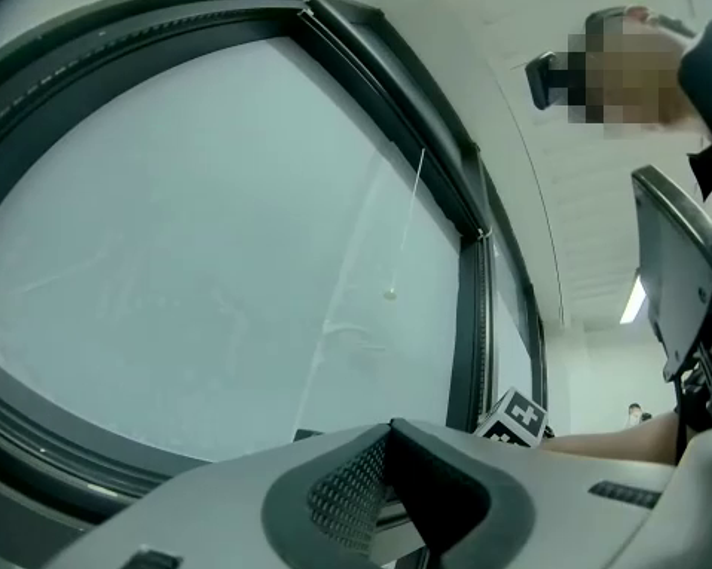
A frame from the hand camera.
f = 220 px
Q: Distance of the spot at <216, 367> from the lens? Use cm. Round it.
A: 20 centimetres
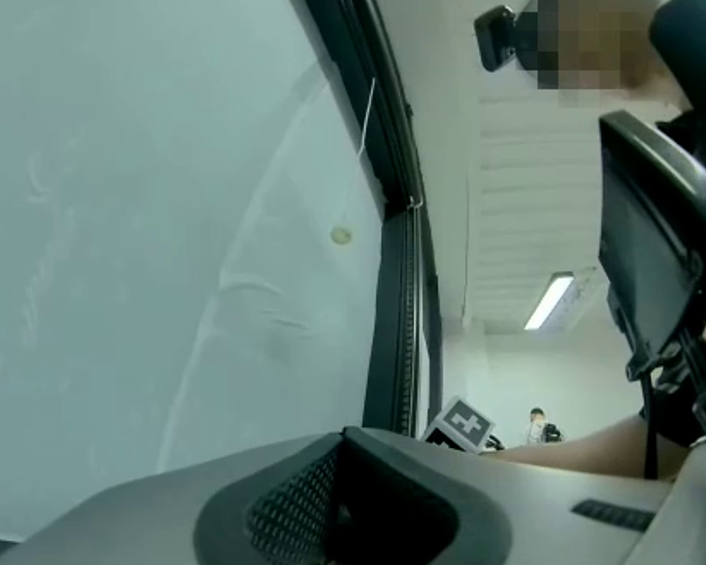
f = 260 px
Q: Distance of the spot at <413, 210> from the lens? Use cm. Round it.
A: 78 centimetres
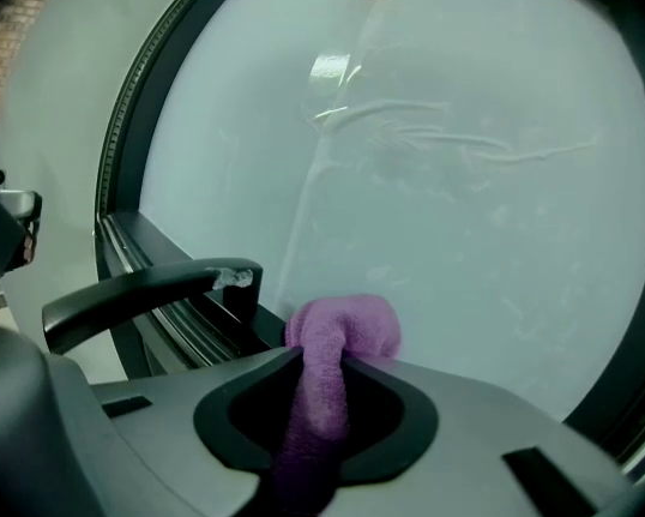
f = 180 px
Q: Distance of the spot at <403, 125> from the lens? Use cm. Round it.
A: 11 centimetres
